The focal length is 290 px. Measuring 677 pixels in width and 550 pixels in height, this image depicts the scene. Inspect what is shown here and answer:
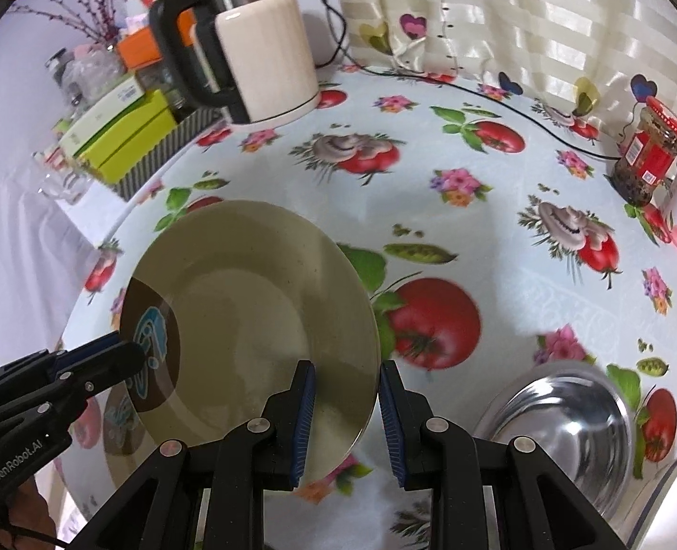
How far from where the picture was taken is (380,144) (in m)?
0.291

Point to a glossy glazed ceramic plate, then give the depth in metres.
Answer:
[258, 312], 0.137 metres

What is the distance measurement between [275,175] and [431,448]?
28.6 cm

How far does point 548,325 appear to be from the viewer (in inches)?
6.75

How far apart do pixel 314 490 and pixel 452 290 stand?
16.6 cm

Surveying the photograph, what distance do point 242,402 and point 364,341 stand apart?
0.223ft

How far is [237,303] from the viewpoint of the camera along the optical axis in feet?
0.457

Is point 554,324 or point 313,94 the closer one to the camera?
point 554,324

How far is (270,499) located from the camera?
0.146m

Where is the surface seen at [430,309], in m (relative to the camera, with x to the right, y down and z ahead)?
(0.064, 0.023, 0.194)

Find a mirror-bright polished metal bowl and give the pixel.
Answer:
(566, 426)

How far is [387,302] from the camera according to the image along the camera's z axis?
0.202m

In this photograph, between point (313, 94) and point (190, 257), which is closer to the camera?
point (190, 257)

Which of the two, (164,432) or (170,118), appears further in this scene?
(170,118)

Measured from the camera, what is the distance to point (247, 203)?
132 millimetres

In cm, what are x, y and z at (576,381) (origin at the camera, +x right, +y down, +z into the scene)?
(13.4, 5.8, 11.6)

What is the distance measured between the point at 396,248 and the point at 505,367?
120 mm

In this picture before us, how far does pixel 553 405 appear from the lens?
0.136 m

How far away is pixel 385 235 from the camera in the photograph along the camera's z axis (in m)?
0.230
